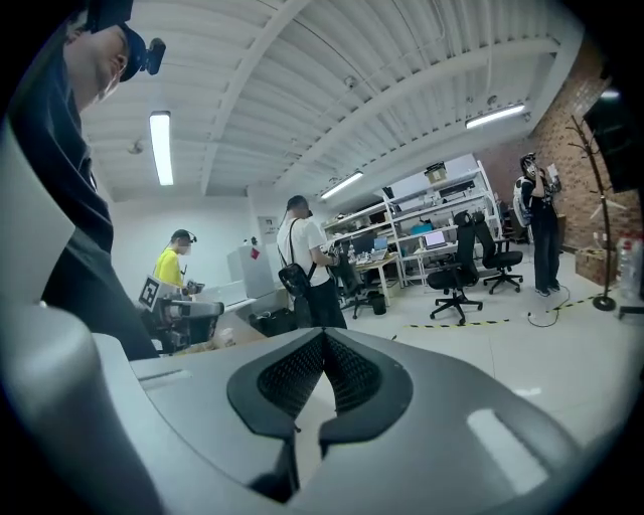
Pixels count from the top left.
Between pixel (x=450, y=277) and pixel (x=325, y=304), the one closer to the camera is pixel (x=325, y=304).
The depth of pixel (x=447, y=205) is 2.34 m.
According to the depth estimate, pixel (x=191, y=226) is 2.13 m from the camera.
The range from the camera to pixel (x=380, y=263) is 2.36 m.
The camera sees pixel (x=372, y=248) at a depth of 2.94 m.
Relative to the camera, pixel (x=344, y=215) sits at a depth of 4.01 m.
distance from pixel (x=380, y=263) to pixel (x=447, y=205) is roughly 1.75 m
